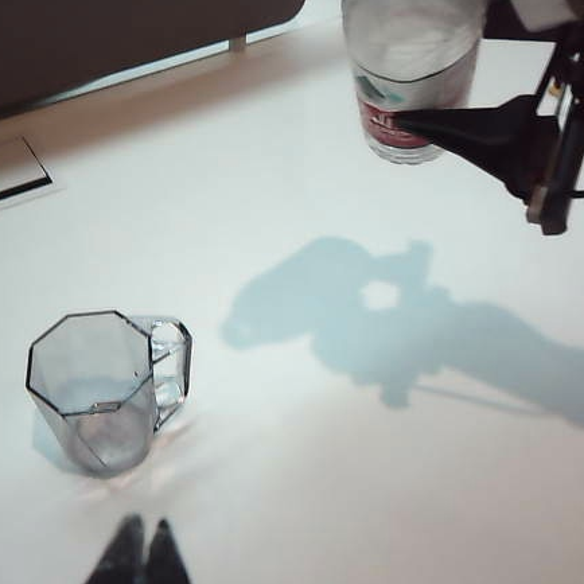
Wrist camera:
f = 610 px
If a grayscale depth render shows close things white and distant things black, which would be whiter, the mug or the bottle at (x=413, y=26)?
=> The bottle
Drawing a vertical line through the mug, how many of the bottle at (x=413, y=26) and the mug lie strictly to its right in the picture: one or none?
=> One
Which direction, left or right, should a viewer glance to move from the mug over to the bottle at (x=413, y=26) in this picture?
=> Right
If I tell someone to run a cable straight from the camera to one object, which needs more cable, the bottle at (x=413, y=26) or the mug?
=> The mug
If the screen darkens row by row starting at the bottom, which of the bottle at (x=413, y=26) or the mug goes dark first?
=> The mug
